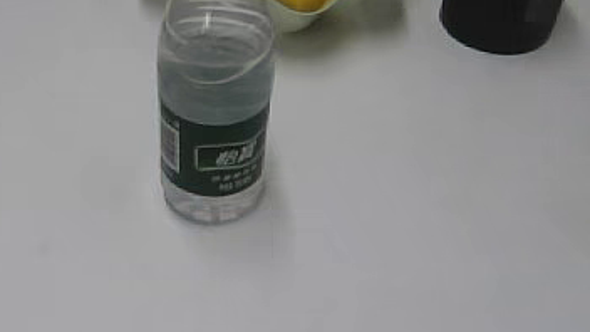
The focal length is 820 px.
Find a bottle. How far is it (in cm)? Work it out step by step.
Pixel: (213, 56)
Edges: (158, 61), (272, 61)
Size in pixels = 272 - 158 = 114 px
Actual size: about 5.5 cm
Distance from the camera = focal length * actual size / size in pixels = 820 * 5.5 / 114 = 39.6 cm
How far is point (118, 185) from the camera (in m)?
0.478
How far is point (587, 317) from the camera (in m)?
0.424
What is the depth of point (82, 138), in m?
0.504
